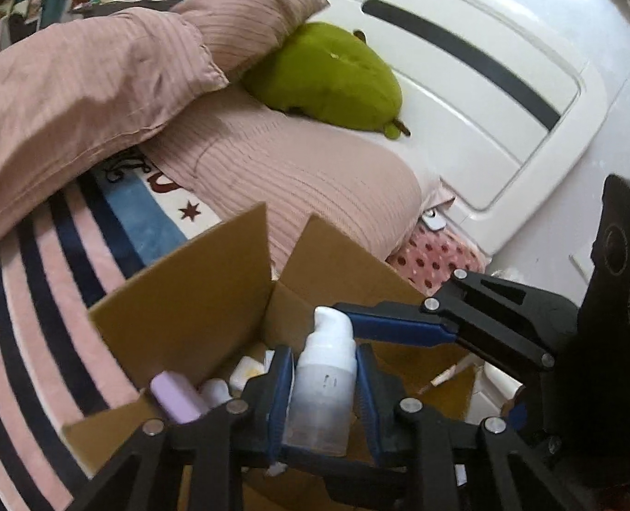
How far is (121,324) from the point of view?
0.373ft

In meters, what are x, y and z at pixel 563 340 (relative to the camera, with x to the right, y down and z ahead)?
(0.113, 0.036, 0.088)

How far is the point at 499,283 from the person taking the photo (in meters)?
0.118

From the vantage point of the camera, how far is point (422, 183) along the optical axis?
49.1 centimetres

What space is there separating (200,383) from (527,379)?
0.241m

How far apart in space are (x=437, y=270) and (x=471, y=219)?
0.653 feet

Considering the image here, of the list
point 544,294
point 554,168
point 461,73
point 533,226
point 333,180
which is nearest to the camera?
point 544,294

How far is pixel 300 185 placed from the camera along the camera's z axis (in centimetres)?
36.3

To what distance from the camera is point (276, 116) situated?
1.650ft

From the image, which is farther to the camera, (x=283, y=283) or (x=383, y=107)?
(x=383, y=107)

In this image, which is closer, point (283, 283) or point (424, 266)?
point (283, 283)

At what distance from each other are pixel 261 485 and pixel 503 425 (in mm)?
224

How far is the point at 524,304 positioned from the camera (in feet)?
0.350

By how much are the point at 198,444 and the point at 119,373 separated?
0.768 ft

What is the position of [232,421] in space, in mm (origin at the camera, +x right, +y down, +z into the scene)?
(-24, 47, 69)

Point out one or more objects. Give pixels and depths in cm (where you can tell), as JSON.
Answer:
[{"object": "pink duvet", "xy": [76, 92]}, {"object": "open cardboard box", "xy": [186, 299], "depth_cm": 15.2}, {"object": "white pump bottle", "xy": [323, 382], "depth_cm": 9.4}, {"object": "striped blanket", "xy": [25, 318]}, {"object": "pink pillow", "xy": [316, 184], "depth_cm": 36.8}, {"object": "lilac tube", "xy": [173, 394], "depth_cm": 13.8}]

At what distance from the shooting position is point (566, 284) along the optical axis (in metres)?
0.546

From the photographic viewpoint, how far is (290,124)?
49.4cm
